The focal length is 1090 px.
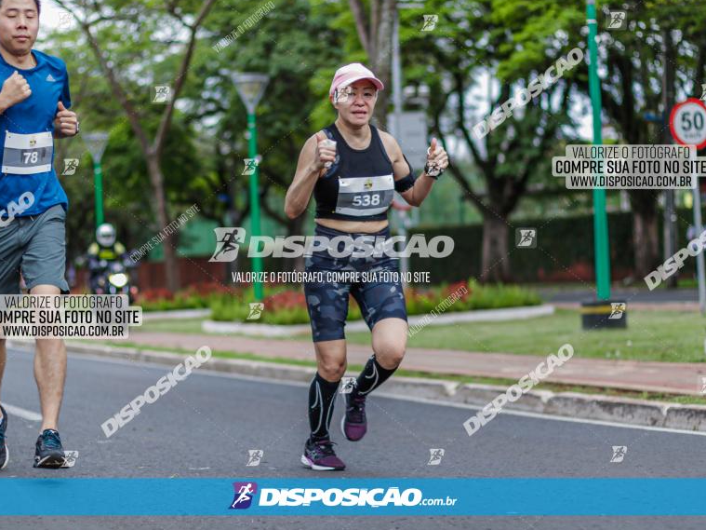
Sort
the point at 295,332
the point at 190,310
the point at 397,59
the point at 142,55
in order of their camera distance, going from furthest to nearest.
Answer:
the point at 142,55
the point at 190,310
the point at 397,59
the point at 295,332

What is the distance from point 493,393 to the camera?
348 inches

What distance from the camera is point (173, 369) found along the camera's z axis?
1333cm

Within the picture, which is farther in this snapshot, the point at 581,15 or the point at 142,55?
the point at 142,55

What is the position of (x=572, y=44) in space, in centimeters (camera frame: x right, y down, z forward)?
(507, -510, 2529)

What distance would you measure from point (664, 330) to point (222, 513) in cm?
980

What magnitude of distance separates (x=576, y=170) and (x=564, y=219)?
702 inches

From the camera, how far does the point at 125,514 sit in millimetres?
4742

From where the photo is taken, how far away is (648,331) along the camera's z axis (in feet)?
44.0

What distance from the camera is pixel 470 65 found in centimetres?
2979

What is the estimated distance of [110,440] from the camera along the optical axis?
277 inches

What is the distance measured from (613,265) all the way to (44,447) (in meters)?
28.7

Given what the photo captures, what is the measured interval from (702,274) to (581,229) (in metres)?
18.7

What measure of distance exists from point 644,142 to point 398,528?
26028 mm

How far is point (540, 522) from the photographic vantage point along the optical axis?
14.7 feet

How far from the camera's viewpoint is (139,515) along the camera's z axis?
472 cm

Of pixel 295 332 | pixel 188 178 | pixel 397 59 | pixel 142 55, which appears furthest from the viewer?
pixel 188 178

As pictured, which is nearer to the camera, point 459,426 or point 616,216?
point 459,426

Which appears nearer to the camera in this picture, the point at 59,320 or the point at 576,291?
the point at 59,320

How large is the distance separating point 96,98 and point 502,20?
43.2 ft

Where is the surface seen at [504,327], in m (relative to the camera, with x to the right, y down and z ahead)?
(2.28, 0.94, 16.46)

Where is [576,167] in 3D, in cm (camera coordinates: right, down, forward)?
(336, -147, 1647)

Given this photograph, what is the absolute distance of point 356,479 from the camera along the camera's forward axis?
5.50 metres
